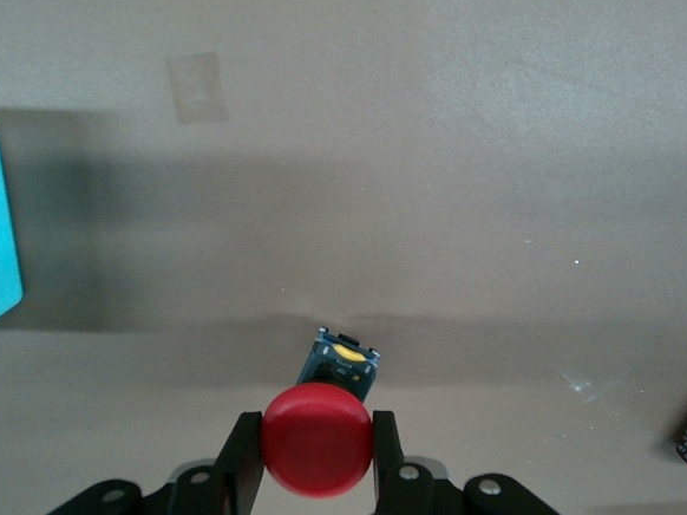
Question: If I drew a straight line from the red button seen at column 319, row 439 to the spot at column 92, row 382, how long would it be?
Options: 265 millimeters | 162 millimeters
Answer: 162 millimeters

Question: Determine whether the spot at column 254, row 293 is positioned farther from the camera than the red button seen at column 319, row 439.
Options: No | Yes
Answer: Yes

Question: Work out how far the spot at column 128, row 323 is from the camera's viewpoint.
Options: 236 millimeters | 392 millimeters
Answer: 236 millimeters

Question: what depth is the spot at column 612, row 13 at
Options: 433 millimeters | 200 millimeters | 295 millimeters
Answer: 200 millimeters

